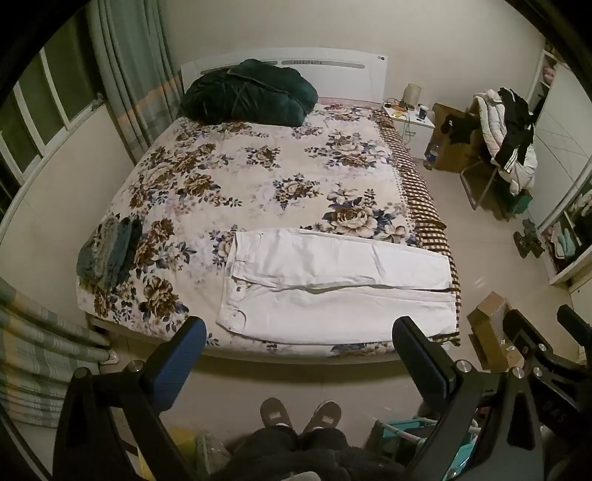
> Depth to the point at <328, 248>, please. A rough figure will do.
101 cm
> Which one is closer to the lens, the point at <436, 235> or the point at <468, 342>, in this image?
The point at <436, 235>
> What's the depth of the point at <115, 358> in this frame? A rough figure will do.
107 cm
